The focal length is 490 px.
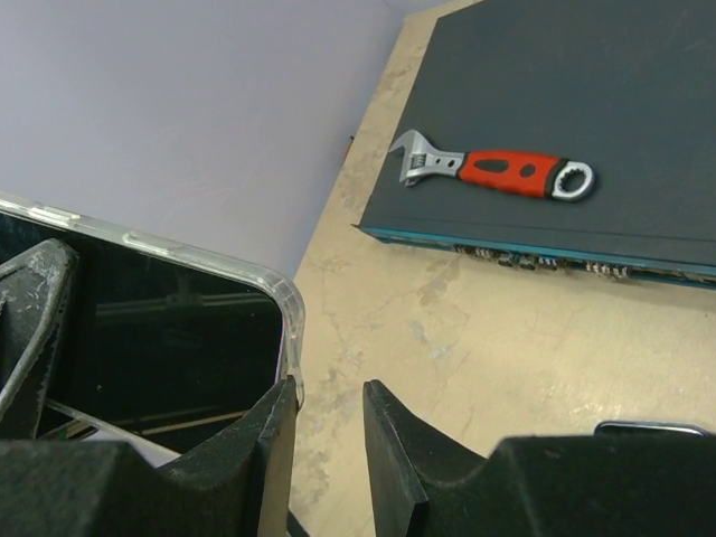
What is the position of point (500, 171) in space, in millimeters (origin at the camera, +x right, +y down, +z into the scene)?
(125, -85, 434)

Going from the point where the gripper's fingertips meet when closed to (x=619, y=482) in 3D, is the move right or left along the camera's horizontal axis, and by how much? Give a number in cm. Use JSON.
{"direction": "right", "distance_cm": 2.6}

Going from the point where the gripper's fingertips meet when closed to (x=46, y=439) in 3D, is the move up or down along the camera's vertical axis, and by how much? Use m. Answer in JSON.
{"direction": "down", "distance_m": 0.037}

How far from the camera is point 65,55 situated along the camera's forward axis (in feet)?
1.82

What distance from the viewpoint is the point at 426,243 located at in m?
0.53

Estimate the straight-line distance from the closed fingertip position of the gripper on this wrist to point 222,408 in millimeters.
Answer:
40

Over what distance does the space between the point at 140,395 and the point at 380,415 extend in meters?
0.10

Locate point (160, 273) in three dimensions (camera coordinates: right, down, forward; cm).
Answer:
(-6.0, 0.2, 14.5)

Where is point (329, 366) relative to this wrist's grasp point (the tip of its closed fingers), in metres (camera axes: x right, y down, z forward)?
(-0.028, 0.096, 0.466)

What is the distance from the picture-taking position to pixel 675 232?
32.3 cm

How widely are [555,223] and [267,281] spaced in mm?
313

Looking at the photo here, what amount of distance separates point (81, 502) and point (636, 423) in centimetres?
37.9

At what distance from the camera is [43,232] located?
0.515 ft

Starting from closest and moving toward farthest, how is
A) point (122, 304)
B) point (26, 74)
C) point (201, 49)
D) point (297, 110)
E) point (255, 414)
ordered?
point (255, 414) < point (122, 304) < point (26, 74) < point (201, 49) < point (297, 110)

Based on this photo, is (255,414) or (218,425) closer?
(255,414)

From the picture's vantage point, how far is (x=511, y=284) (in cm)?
45.3

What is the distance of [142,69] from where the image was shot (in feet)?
1.98

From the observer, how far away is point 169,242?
0.15 m

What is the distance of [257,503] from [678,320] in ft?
1.19

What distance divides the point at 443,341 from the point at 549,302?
0.376ft

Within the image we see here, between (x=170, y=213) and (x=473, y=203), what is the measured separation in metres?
0.41

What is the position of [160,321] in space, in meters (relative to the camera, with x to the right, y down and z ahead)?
(-0.062, 0.017, 0.149)

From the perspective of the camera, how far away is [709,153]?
323mm

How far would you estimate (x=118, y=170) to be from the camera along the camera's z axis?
61.0 centimetres

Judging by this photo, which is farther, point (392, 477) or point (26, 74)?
point (26, 74)

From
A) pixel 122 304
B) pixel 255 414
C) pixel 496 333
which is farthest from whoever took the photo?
pixel 496 333

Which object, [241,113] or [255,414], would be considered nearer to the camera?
[255,414]
